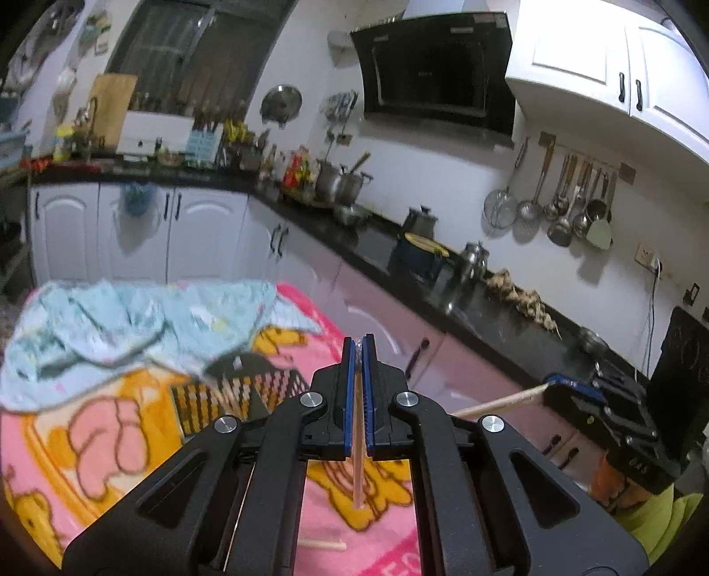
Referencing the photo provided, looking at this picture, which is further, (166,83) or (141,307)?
(166,83)

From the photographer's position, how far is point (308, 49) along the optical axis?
4.853 ft

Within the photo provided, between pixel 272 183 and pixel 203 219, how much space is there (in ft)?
1.730

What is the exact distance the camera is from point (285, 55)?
55.65 inches

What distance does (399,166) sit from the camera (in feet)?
4.386

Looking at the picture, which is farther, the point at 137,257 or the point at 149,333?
the point at 137,257

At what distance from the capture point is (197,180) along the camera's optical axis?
111.2cm

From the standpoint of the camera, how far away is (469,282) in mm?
868

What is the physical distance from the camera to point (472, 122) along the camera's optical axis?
0.927 m

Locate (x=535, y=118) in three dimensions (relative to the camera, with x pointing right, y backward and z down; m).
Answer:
(0.744, -0.783, -0.672)

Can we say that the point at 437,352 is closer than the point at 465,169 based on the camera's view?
Yes

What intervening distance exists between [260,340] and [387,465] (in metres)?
0.361

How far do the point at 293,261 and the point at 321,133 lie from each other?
1.243 m

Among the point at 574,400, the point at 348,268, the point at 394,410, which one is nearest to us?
the point at 394,410

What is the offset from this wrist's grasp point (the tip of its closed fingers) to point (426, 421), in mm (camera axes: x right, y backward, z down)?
(20, 65, 3)

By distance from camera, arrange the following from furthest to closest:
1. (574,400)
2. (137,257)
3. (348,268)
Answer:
(137,257), (348,268), (574,400)

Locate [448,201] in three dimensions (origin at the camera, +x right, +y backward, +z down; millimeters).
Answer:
(424, -1145, -364)

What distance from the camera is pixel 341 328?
839 mm

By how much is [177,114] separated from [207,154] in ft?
1.255

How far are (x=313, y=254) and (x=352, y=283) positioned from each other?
219mm

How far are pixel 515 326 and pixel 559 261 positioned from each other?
42.0 centimetres

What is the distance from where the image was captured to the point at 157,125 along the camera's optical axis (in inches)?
45.80

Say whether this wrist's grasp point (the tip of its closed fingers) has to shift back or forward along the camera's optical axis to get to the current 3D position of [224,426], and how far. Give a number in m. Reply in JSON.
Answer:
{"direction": "back", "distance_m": 0.067}

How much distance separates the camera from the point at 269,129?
5.473 feet

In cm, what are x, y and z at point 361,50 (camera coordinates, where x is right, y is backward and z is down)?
(3.9, -108.6, -125.5)

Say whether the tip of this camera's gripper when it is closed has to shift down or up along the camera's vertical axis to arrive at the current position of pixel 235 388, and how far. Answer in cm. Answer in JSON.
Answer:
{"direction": "down", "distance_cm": 10.0}

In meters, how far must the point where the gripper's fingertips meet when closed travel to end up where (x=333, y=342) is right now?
0.518
